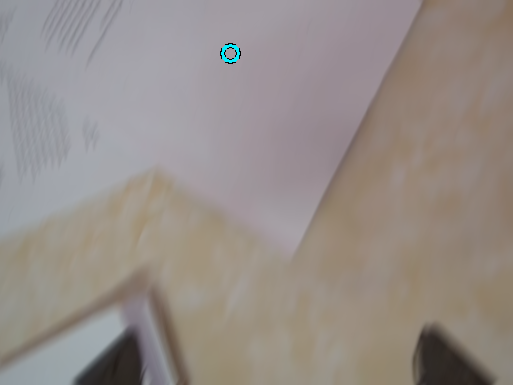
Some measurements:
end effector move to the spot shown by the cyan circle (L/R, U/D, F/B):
Left 30 mm / up 56 mm / forward 163 mm
